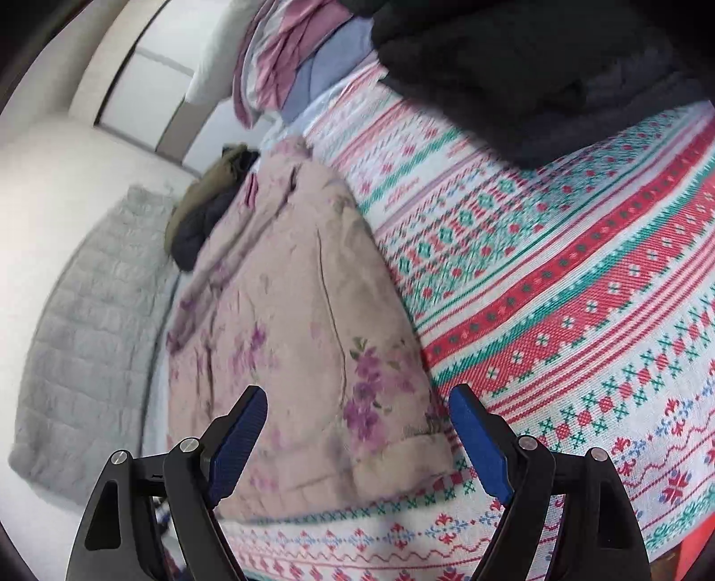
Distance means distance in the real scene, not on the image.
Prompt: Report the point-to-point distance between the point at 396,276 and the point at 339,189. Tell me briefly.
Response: Approximately 4.9 inches.

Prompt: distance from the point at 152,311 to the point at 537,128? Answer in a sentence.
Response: It's about 49.0 inches.

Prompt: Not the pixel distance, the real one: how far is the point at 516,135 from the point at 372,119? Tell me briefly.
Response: 10.4 inches

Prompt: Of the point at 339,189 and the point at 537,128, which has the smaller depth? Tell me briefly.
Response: The point at 537,128, it seems.

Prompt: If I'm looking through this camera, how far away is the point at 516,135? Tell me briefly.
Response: Somewhere near 4.6 inches.

